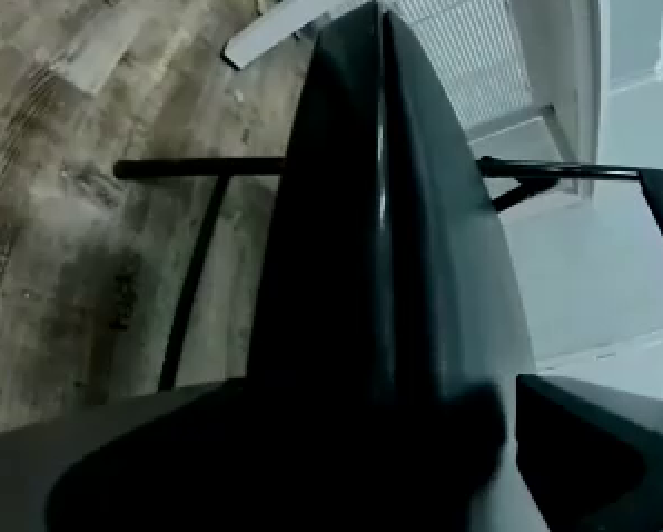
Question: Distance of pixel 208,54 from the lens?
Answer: 584 millimeters

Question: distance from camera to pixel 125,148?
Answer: 432 millimeters

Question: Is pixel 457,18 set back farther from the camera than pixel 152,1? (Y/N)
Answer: Y

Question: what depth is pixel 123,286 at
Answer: 405 millimeters

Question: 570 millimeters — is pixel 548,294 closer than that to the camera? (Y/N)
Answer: N

